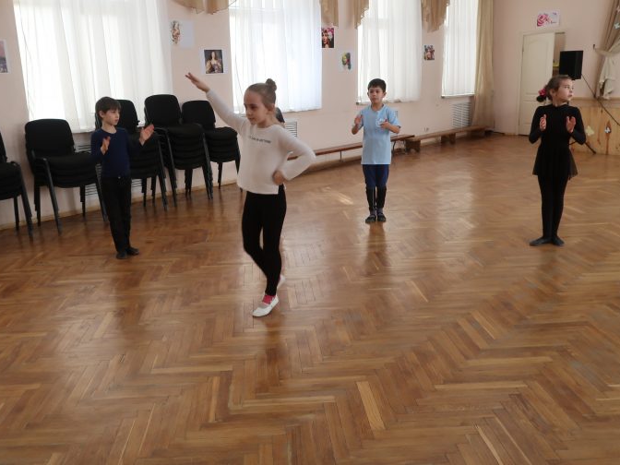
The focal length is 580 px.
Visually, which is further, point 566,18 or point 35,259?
point 566,18

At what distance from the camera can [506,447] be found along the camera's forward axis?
2.14m

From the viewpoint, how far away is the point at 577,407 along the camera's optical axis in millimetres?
2396

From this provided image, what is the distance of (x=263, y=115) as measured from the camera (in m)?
3.04

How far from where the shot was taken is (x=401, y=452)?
2.12 meters

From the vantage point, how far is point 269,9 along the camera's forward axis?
7813 millimetres

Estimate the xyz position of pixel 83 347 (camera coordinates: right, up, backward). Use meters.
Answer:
(-1.19, -0.61, -2.97)

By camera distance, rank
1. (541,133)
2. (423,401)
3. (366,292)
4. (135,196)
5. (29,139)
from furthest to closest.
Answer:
(135,196)
(29,139)
(541,133)
(366,292)
(423,401)

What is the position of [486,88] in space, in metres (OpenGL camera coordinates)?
(3.65, 2.99, -12.23)

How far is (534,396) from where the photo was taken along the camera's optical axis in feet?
8.13

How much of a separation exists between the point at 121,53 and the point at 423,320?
15.5 feet

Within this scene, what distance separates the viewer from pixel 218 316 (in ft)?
11.0

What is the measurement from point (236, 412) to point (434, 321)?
1.35 meters

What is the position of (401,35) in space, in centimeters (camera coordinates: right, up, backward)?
(158, 341, -1012)

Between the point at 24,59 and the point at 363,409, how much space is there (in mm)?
5021

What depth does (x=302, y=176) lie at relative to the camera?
27.1ft

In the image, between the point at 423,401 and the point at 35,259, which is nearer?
the point at 423,401

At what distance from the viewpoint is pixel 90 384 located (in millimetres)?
2592

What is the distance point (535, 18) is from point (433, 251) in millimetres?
8909

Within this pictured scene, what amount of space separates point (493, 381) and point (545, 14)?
10678mm

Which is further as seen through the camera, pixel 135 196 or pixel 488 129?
pixel 488 129

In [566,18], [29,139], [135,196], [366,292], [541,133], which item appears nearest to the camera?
[366,292]

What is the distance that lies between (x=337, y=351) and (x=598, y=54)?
10109mm
